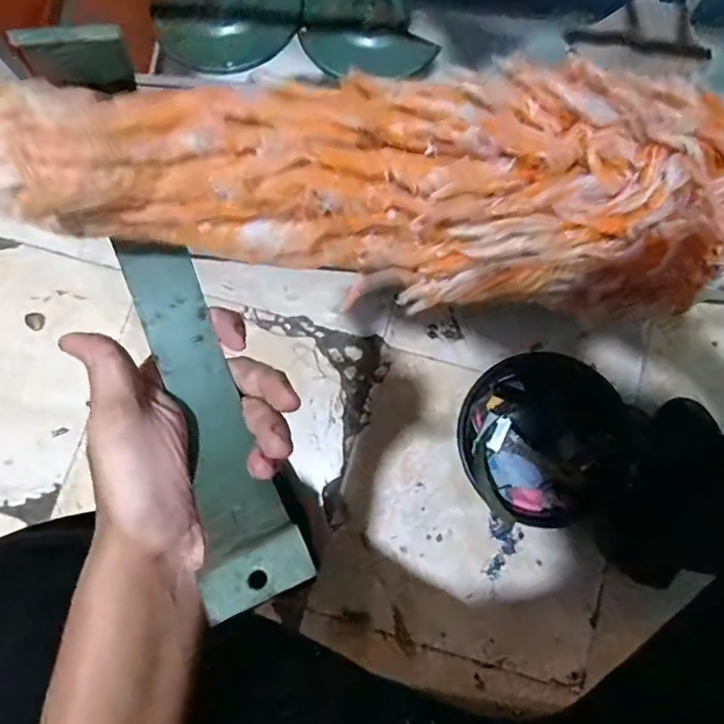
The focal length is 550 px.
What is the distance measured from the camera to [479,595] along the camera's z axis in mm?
801

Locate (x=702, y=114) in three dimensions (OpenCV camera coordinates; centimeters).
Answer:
(15.1, -11.0, 23.7)

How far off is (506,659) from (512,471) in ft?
0.867

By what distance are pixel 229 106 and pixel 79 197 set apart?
0.222ft

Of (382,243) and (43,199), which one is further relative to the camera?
(382,243)

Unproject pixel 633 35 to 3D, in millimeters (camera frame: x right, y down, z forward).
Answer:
(248, -298, 487)

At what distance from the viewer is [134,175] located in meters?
0.214

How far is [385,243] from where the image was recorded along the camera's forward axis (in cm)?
24.0

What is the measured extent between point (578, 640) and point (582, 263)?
0.731m

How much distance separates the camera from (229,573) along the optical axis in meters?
0.171

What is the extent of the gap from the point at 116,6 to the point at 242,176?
0.545m

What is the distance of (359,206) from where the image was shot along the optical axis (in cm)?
22.5

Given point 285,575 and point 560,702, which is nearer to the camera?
point 285,575

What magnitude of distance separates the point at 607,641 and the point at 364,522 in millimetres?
374

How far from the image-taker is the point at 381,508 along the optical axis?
0.827m

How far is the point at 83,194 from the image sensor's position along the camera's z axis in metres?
0.210

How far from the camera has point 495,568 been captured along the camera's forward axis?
80.9 centimetres

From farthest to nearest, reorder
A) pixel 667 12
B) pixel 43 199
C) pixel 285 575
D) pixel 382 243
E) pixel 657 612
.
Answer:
1. pixel 657 612
2. pixel 667 12
3. pixel 382 243
4. pixel 43 199
5. pixel 285 575

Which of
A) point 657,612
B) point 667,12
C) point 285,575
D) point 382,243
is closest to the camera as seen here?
point 285,575

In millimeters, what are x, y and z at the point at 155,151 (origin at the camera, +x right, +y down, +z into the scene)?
(-79, -81, 213)

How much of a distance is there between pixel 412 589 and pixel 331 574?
12.0cm

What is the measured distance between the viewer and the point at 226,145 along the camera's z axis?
0.710ft
